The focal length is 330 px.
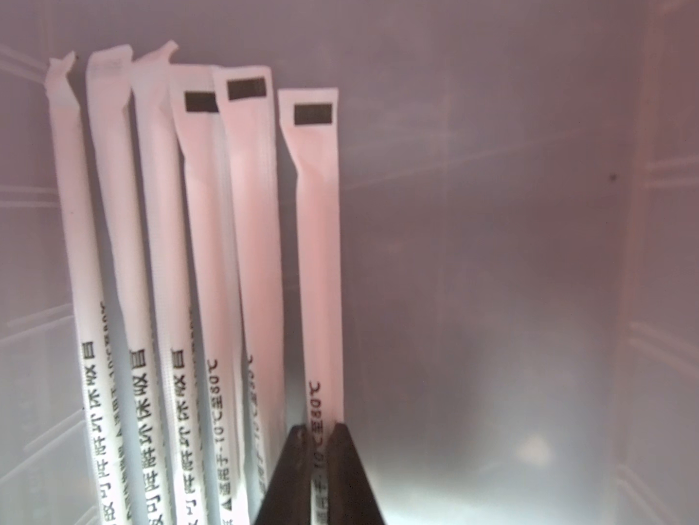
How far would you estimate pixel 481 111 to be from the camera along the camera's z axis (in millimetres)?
87

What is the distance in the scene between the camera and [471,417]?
98mm

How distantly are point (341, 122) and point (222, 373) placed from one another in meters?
0.079

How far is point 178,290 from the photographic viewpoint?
3.84 inches

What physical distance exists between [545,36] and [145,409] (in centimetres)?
15.3

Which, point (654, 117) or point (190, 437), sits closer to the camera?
point (654, 117)

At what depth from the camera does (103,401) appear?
0.103 metres

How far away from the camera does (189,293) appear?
0.327 ft

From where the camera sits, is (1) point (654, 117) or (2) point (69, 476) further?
(2) point (69, 476)

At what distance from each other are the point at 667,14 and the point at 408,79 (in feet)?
0.188

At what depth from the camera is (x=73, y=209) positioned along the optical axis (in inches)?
3.65

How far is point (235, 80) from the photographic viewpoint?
8.8cm

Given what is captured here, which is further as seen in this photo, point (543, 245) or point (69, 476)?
point (69, 476)

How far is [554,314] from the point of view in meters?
0.092

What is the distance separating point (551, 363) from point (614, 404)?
0.020 metres

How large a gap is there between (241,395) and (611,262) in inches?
4.29

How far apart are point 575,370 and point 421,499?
5.6cm

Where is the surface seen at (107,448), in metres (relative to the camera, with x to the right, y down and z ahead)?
(-0.084, 0.060, 0.105)

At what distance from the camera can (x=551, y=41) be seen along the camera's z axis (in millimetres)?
83

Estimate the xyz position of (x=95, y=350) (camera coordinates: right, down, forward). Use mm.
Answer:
(-84, 27, 100)

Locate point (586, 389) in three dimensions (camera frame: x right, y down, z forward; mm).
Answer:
(63, 32, 95)
